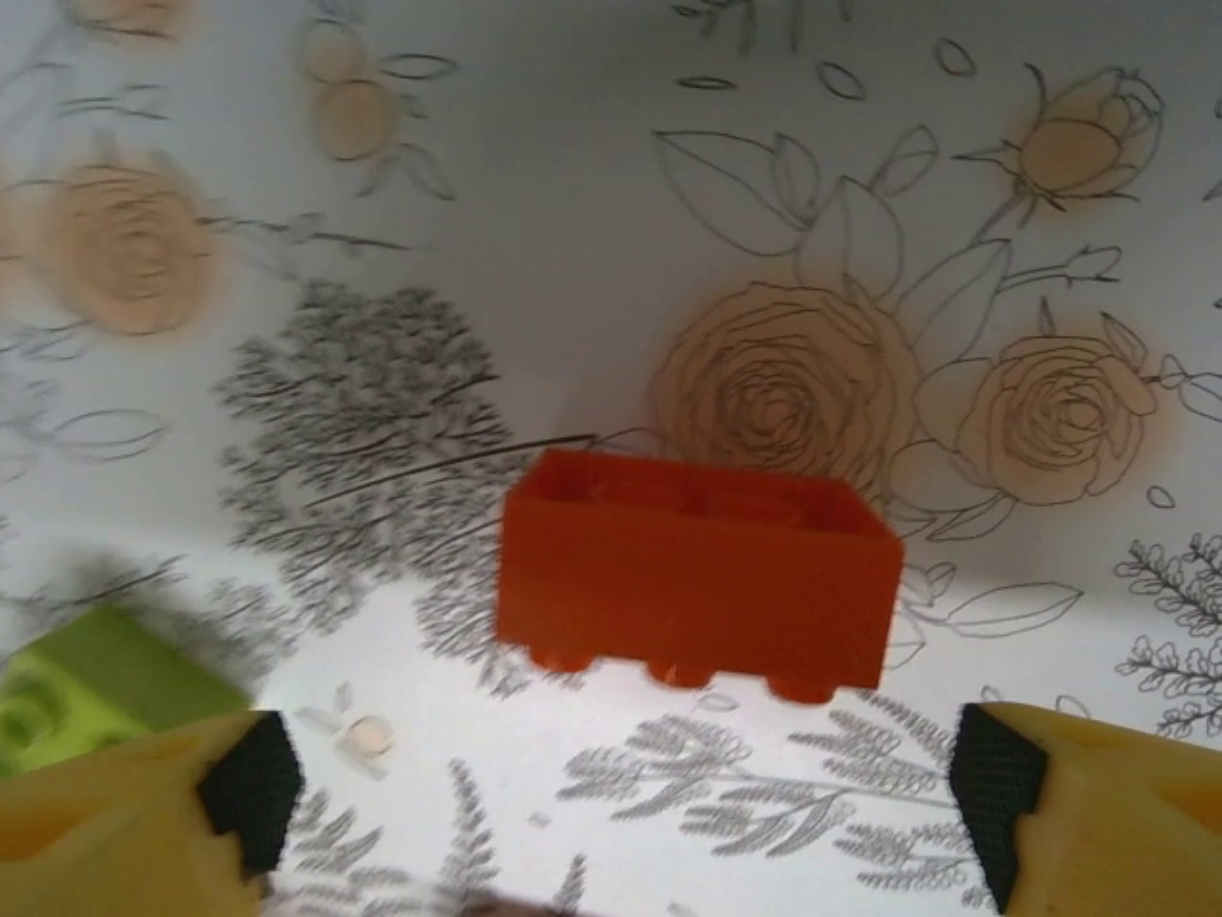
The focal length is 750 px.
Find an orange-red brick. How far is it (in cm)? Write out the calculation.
Location: (695, 570)
Edges: (500, 551), (894, 601)
Apparent span = sqrt((894 - 500)^2 + (601 - 551)^2) = 397 px
Physical span ≈ 4.7 cm
Depth = focal length * physical span / apparent span = 750 * 4.7 / 397 = 8.9 cm
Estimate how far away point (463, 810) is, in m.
0.133
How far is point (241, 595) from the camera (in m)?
0.128
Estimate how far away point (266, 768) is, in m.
0.086
